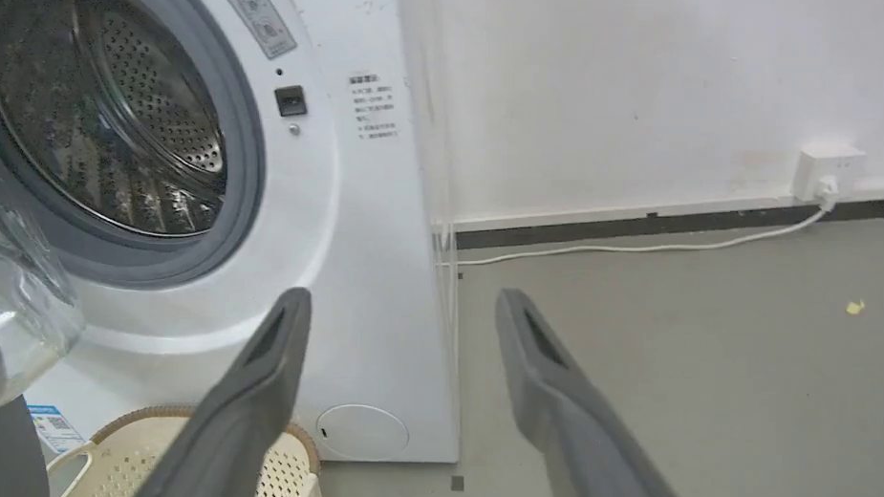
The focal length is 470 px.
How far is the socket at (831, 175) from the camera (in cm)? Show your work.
Actual size: about 10.7 cm
Edge pixels: (798, 166), (856, 182)
Apparent size = sqrt((856 - 798)^2 + (182 - 166)^2) = 60 px
Depth = focal length * actual size / apparent size = 470 * 10.7 / 60 = 83.8 cm
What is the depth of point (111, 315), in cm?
52.3
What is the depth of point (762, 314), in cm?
73.2
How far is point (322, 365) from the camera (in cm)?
50.5
